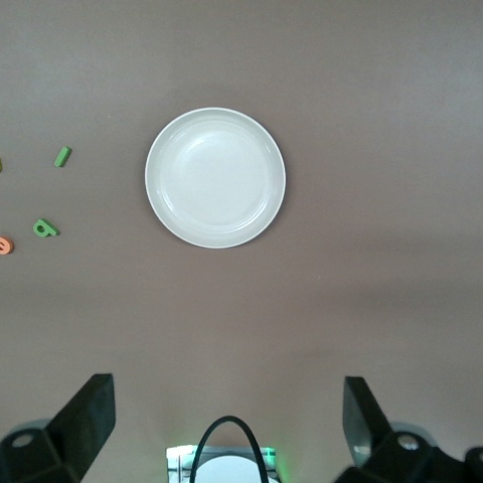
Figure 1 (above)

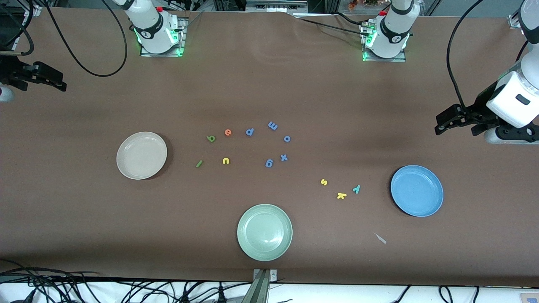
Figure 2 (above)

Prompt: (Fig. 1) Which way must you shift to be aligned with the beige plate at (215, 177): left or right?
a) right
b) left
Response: b

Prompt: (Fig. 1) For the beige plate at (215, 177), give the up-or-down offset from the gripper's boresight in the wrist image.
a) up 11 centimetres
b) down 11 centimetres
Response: a

